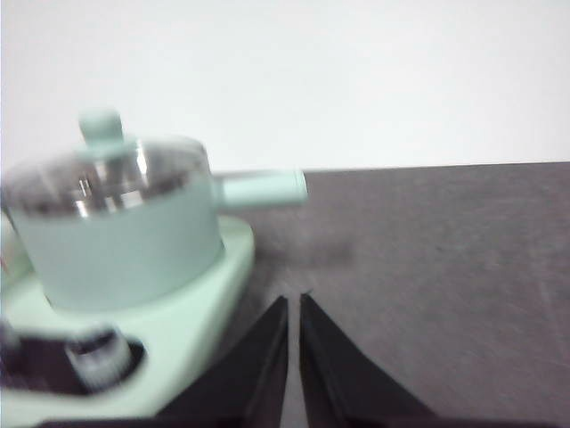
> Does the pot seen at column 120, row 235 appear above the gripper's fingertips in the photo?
yes
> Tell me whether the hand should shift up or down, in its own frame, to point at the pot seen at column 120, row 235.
down
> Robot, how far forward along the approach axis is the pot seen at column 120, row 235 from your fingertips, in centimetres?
around 15.5 centimetres
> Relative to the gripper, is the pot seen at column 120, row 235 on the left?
yes
